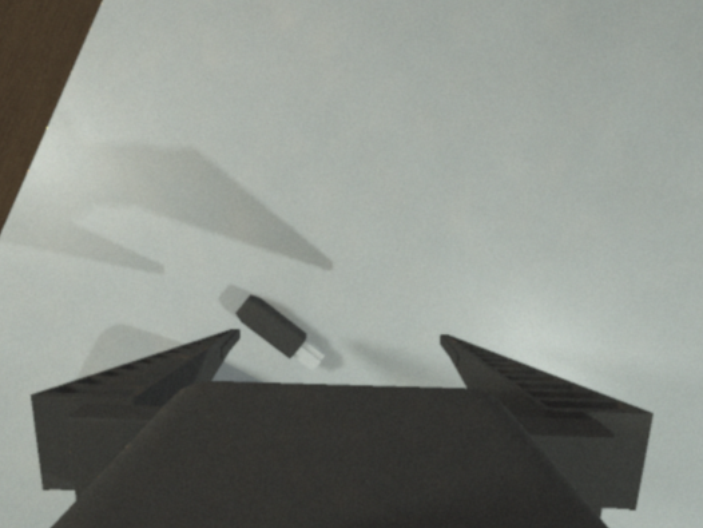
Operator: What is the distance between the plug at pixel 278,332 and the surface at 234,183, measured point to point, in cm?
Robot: 8.8 cm
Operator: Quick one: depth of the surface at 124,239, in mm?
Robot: 183 mm
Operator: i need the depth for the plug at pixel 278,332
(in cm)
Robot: 18.5 cm
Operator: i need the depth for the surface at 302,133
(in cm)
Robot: 18.7 cm
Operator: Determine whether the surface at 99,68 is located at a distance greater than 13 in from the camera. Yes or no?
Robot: no
